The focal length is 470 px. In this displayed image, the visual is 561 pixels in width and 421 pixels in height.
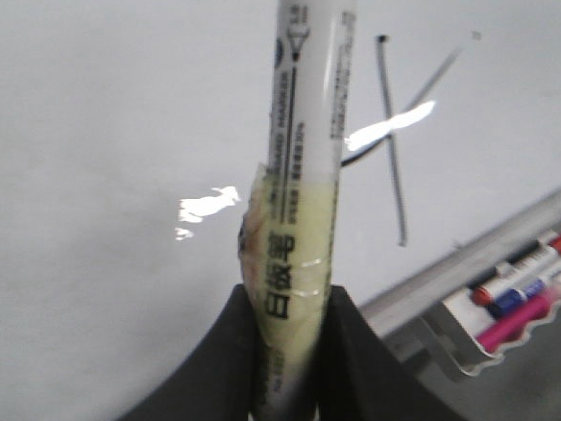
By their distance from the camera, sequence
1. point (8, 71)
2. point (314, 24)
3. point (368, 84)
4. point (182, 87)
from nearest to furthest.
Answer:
point (314, 24) → point (8, 71) → point (182, 87) → point (368, 84)

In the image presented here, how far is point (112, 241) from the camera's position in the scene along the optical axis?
7.01 inches

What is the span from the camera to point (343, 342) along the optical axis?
0.087 meters

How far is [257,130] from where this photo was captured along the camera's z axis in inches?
7.99

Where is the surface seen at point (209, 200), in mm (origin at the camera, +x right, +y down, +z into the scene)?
(-29, -4, 195)

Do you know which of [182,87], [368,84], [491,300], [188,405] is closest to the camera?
[188,405]

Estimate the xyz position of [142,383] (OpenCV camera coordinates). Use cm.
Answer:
(-5.2, 6.6, 18.6)

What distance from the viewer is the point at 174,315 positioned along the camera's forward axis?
0.625 ft

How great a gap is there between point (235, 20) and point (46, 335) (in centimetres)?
14.0

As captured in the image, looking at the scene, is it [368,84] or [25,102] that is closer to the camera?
[25,102]

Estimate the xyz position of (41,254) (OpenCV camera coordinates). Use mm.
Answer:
(-82, 15, 168)

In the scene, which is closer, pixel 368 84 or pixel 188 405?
pixel 188 405

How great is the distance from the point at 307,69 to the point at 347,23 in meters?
0.012

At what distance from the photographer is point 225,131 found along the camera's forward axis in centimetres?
19.6

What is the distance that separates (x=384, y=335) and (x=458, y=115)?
0.125 meters

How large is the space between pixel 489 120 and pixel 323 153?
211 millimetres

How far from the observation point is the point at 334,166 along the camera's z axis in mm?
98

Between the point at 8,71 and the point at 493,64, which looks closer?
the point at 8,71

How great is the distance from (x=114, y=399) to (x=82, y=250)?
0.186ft

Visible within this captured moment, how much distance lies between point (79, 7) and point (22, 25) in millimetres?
20

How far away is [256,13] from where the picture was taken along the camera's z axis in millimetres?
200

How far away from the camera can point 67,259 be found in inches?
6.75

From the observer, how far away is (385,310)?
0.235 meters
